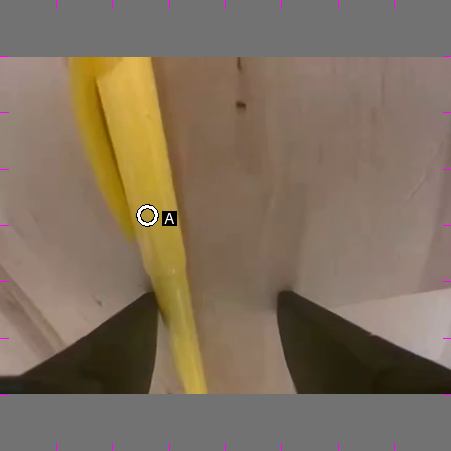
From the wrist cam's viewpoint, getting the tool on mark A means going up.
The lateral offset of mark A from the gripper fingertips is 0.8 inches to the left.
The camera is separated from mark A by 3.1 inches.
